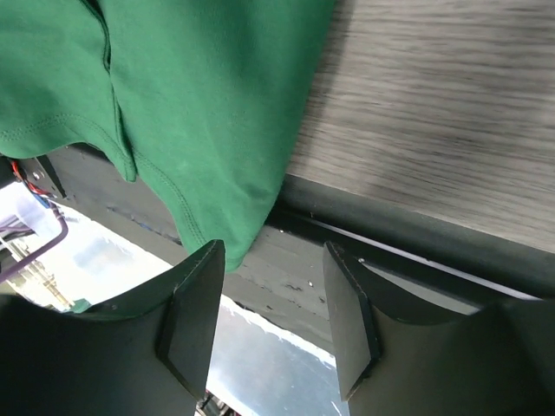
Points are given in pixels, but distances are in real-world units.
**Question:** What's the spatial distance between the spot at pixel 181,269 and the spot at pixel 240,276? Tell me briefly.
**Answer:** That's roughly 140 mm.

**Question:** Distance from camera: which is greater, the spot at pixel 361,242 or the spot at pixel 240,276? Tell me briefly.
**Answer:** the spot at pixel 240,276

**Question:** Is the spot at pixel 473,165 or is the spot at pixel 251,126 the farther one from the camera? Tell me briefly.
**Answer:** The spot at pixel 251,126, by depth.

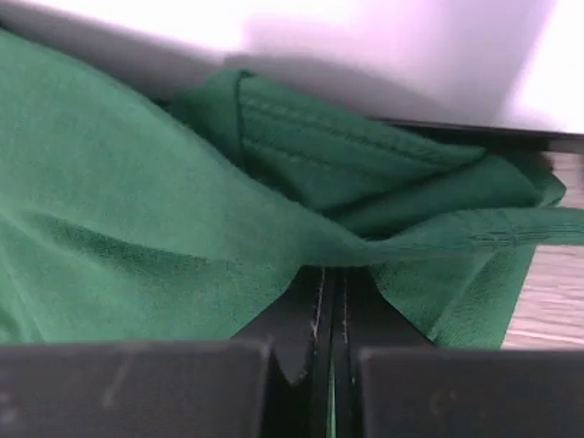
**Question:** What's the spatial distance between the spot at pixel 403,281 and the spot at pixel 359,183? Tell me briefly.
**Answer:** That's roughly 26 mm.

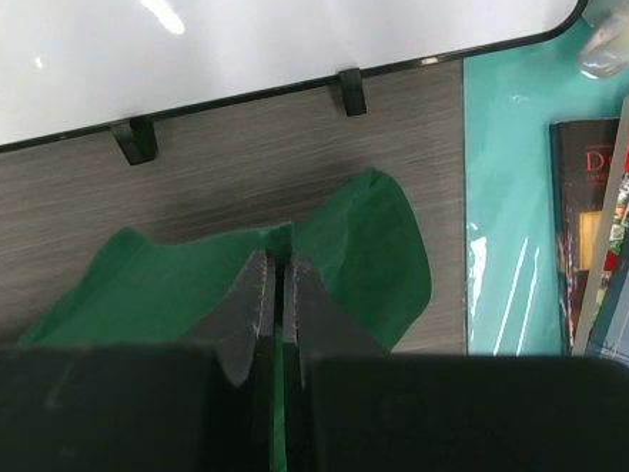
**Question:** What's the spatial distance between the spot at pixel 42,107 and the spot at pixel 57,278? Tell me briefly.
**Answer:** That's roughly 119 mm.

